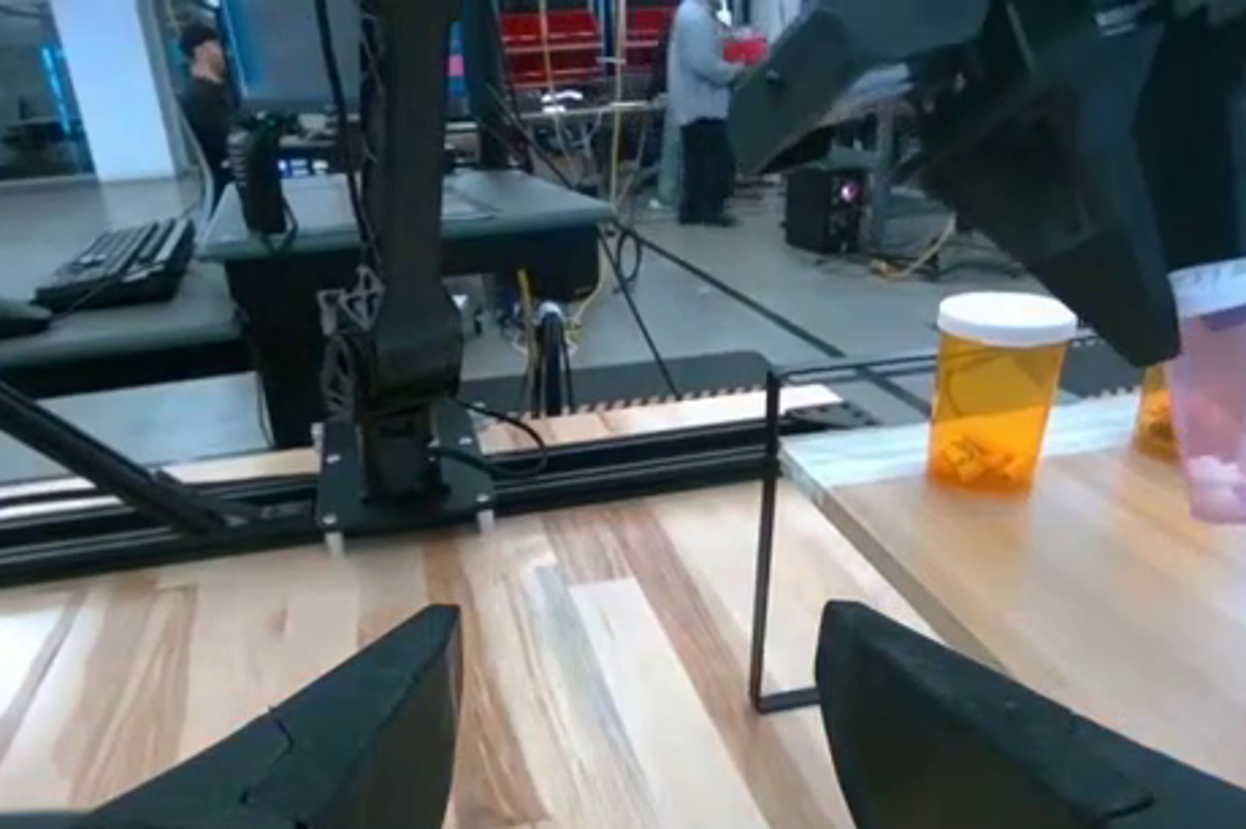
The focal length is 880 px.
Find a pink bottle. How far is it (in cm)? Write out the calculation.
Pixel: (1228, 369)
Opposite edges: (1217, 263), (1240, 520)
Size in pixels = sqrt((1240 - 1217)^2 + (520 - 263)^2) = 258 px
Actual size ≈ 6.4 cm
Depth = focal length * actual size / size in pixels = 880 * 6.4 / 258 = 21.8 cm
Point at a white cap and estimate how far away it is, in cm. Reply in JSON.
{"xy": [1220, 285], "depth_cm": 20.3}
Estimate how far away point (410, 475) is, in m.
0.62
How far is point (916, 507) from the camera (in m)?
0.32
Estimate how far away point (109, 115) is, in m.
4.47
